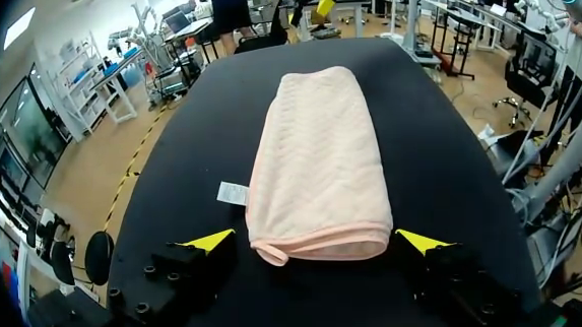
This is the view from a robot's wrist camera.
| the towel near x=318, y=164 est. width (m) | 0.163 |
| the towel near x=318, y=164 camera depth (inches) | 10.3 |
